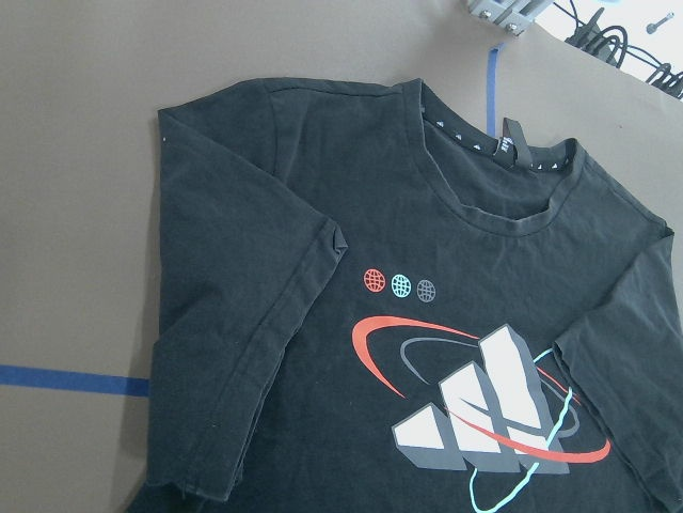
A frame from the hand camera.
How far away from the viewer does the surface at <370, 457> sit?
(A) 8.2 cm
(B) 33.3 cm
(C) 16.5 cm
(B) 33.3 cm
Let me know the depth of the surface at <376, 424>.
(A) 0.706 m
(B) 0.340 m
(B) 0.340 m
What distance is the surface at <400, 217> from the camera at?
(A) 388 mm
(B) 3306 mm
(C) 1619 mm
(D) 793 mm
(A) 388 mm
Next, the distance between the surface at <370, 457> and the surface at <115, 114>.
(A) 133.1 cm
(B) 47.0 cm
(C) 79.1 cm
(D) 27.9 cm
(D) 27.9 cm
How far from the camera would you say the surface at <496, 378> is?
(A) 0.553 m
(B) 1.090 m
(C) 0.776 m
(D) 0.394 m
(D) 0.394 m
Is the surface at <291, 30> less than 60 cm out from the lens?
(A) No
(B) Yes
(B) Yes
